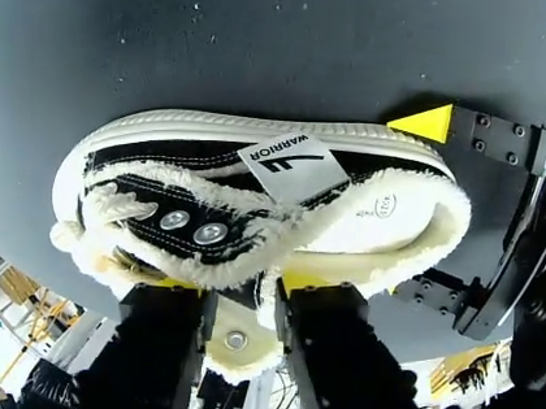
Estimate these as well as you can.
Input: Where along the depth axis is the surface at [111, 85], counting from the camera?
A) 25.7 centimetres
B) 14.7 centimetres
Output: B
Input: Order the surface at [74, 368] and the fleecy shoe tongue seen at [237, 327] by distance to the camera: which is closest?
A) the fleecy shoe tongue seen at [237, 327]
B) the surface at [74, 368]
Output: A
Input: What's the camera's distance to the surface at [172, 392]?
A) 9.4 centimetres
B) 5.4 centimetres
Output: B
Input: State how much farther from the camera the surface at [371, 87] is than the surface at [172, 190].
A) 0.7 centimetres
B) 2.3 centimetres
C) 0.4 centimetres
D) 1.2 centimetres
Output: B
